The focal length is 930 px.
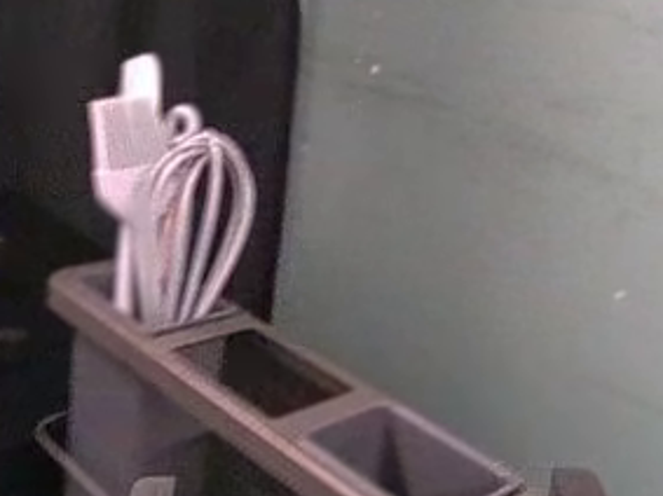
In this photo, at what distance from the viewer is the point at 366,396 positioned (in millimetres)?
364

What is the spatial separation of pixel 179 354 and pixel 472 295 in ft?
2.098

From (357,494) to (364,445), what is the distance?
5.3cm

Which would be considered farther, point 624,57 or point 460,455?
point 624,57

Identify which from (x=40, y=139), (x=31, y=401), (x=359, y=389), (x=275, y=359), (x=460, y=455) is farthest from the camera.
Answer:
(x=40, y=139)

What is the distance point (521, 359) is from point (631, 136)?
25.8 cm

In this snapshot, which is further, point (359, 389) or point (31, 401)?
point (31, 401)

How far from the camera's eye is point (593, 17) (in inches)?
32.67

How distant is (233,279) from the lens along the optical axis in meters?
1.132

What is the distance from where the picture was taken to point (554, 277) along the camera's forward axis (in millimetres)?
913

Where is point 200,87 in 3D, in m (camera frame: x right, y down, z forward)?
(-0.152, -0.186, 1.053)

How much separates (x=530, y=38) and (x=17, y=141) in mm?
546

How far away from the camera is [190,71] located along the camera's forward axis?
3.420 feet

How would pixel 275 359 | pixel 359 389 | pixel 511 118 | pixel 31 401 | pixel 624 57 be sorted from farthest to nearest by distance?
pixel 511 118 > pixel 624 57 > pixel 31 401 > pixel 275 359 > pixel 359 389

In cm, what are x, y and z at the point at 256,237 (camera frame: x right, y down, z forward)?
(-9.2, -1.4, 112.6)

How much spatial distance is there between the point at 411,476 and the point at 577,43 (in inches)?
23.53

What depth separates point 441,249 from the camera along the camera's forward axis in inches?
39.28

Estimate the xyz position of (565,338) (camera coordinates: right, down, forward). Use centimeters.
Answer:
(22.8, 8.6, 91.8)

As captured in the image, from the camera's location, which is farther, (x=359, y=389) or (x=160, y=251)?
(x=160, y=251)

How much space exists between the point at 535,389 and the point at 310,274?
1.033 feet

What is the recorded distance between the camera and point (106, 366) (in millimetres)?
412

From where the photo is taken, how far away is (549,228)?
0.905 m

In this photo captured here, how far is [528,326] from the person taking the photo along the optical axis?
94.4 cm
